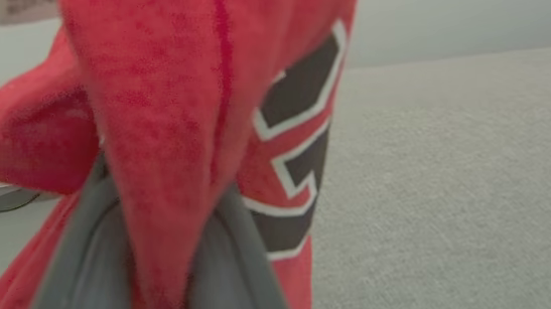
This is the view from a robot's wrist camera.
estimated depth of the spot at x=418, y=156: 40 centimeters
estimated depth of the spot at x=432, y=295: 30 centimeters
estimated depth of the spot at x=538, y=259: 32 centimeters
